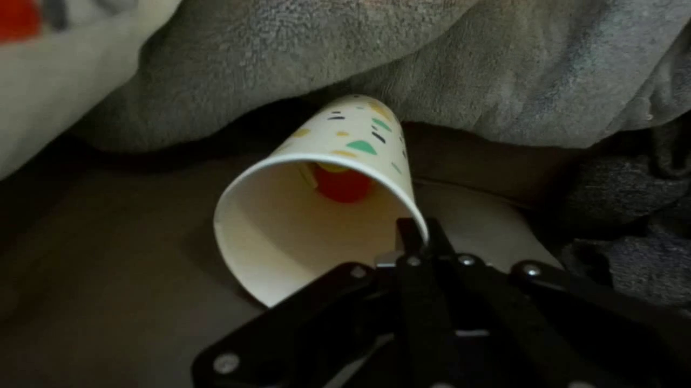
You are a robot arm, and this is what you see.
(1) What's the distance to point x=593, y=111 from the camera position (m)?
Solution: 0.265 meters.
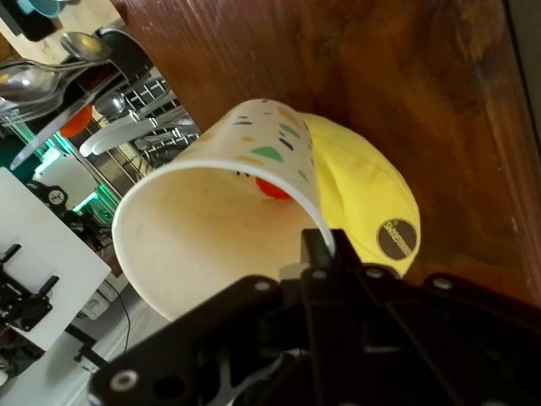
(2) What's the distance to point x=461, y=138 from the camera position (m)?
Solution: 0.271 meters.
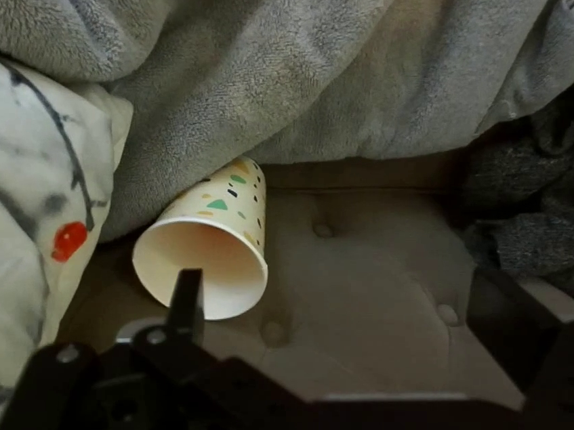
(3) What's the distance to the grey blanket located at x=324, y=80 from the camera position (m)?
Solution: 0.318 meters.
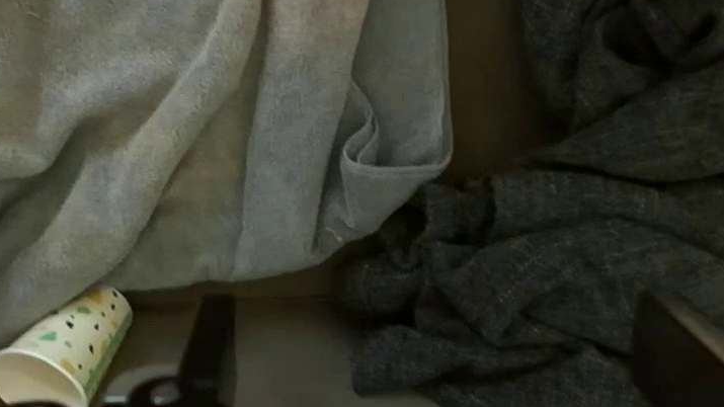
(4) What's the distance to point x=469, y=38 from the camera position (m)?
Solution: 0.631 meters.
